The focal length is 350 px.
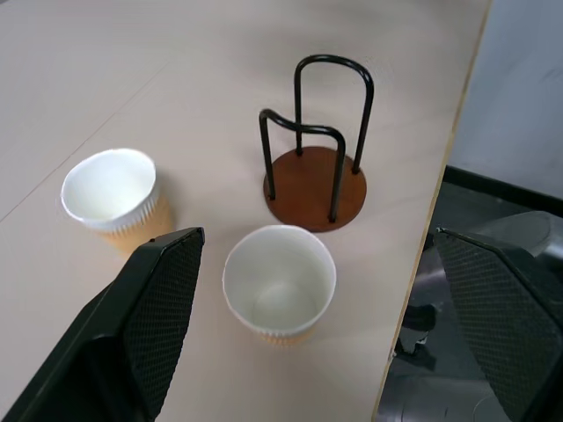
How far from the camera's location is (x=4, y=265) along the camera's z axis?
0.325 metres

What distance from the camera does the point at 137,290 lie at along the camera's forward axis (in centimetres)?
6.5

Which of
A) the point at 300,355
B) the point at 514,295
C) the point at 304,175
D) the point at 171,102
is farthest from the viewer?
the point at 171,102

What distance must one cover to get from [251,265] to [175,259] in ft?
0.560

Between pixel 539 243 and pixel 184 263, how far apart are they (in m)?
0.439

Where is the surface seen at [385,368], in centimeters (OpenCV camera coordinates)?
(7.9, 12.0, 26.3)

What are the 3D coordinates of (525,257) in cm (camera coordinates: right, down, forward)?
(5.4, 1.0, 7.5)

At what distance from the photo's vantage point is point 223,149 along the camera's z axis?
391mm

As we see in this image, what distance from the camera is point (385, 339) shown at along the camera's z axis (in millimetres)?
275

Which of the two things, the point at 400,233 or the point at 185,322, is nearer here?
the point at 185,322

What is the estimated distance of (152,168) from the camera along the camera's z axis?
0.274m

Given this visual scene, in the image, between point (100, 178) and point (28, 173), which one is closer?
point (100, 178)

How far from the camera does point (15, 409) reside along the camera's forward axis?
0.172 feet

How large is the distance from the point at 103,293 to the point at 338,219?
274 mm

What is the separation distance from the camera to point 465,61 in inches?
17.46

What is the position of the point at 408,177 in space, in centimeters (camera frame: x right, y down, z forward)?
(13.1, -3.7, 35.9)

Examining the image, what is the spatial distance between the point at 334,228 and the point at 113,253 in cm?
20.9

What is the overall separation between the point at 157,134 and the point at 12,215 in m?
0.174

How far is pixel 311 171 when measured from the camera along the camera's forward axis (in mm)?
362

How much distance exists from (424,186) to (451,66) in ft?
0.661

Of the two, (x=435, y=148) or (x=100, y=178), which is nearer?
(x=100, y=178)

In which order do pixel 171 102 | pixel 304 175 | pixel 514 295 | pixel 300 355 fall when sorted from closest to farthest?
pixel 514 295, pixel 300 355, pixel 304 175, pixel 171 102

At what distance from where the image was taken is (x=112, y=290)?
0.066 m
